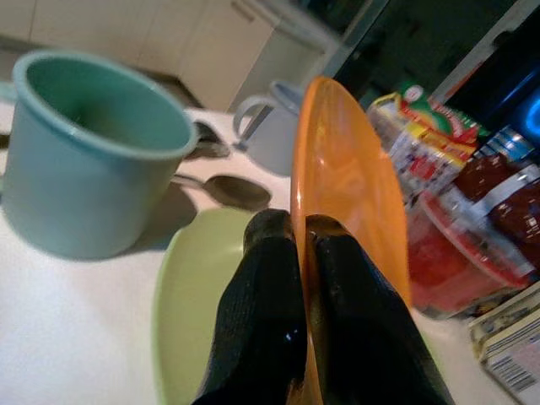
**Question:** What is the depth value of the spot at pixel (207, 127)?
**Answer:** 33.7 cm

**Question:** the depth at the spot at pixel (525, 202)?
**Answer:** 36.4 cm

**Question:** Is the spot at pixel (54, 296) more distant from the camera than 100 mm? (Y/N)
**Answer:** Y

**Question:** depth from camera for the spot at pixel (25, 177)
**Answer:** 15.5 cm

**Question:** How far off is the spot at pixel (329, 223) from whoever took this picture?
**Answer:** 8.7 cm

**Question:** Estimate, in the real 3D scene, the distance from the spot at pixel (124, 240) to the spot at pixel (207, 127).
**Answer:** 17.4 cm

